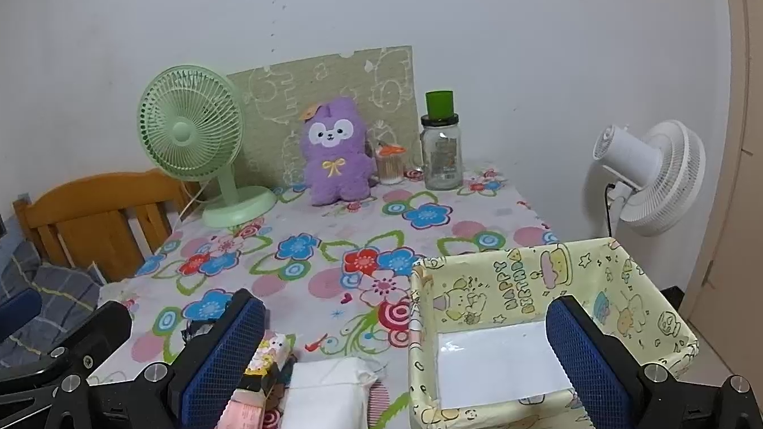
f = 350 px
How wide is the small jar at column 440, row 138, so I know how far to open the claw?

about 3.0 inches

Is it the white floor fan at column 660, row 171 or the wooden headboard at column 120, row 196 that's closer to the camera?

the white floor fan

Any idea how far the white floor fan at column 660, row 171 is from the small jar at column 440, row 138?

about 20.4 inches

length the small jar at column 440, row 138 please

about 7.6 inches

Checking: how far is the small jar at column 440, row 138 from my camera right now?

about 25.7 inches

